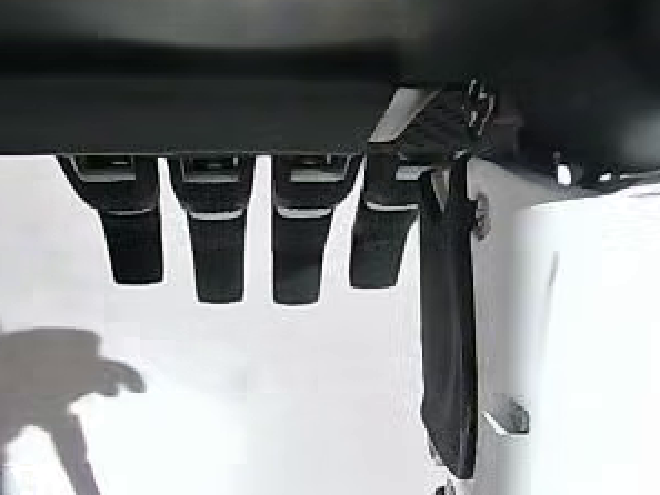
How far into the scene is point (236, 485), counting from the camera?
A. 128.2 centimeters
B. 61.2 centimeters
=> B
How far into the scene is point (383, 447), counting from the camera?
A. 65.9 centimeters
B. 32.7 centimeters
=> A
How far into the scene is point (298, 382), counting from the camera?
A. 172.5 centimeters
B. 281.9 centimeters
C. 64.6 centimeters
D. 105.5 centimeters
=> C
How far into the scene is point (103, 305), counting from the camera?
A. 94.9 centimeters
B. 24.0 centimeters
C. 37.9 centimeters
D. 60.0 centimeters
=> D
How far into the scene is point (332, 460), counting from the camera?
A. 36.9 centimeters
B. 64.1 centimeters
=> B
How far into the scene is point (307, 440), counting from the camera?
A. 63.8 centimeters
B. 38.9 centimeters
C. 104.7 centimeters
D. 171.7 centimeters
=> A
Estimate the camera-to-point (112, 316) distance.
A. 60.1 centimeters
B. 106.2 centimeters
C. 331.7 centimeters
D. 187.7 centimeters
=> A
